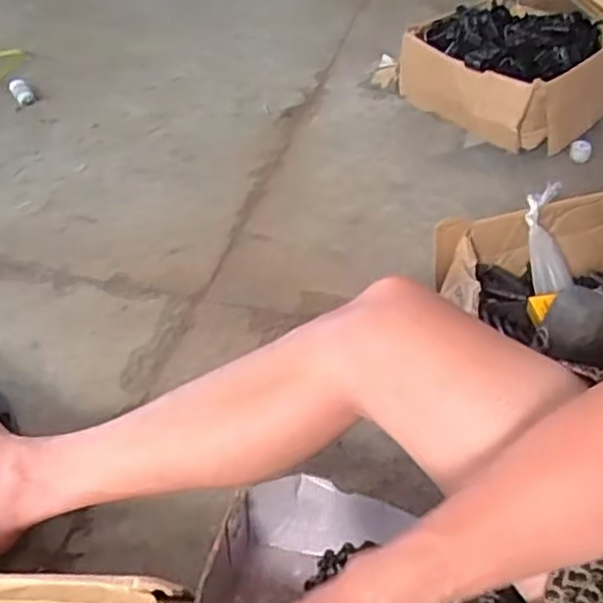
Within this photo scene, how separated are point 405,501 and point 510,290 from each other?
29.2cm

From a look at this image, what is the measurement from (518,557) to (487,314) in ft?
1.44

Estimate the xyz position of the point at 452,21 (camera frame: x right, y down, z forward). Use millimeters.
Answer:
(294, -541, 1297)

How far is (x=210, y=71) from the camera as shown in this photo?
4.629 ft

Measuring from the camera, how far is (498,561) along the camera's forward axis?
1.383 feet

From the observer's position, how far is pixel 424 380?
1.822 ft

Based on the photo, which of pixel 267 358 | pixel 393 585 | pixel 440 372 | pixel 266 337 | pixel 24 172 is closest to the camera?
pixel 393 585

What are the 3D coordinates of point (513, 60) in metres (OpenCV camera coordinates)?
(0.366, -0.415, 1.160)

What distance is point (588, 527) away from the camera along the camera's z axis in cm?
42.0

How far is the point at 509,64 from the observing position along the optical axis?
3.793 ft

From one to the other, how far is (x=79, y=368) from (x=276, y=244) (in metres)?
0.34

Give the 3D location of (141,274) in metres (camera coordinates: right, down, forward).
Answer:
(-0.226, -0.039, 0.987)

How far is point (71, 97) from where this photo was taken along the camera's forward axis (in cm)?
139.5

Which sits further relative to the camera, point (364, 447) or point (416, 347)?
point (364, 447)

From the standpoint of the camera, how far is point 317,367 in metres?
0.60

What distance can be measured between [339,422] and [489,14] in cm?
98.8

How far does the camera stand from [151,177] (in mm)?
1178

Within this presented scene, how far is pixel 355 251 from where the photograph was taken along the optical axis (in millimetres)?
1036

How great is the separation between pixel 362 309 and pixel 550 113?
2.469 ft

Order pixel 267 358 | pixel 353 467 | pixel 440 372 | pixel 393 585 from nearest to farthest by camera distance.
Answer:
pixel 393 585
pixel 440 372
pixel 267 358
pixel 353 467

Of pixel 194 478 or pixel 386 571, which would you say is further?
pixel 194 478

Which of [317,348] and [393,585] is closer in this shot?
[393,585]

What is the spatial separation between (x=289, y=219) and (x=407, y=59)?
41.9 cm
